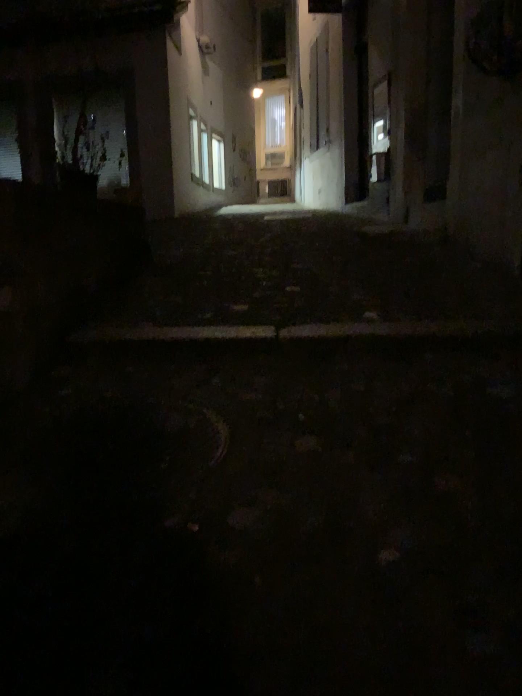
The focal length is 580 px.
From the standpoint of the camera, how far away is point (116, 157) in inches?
175

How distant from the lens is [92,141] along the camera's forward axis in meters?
4.39

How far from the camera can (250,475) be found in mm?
1874

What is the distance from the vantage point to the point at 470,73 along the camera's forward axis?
168 inches

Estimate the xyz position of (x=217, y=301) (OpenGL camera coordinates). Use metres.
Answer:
(-0.26, 0.24, -3.55)

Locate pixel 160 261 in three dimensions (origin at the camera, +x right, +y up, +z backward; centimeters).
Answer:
(-79, 63, -457)

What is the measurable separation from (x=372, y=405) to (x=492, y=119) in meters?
2.82

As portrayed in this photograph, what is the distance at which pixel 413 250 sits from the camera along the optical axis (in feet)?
15.7

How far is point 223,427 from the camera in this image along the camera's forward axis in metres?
2.17

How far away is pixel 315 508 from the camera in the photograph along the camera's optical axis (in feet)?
5.65

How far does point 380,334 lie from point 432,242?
2.26 meters

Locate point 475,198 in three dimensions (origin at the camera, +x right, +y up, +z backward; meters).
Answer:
(1.64, 1.07, -4.38)

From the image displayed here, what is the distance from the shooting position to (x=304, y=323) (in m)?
3.13

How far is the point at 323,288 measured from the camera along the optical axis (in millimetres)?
3865
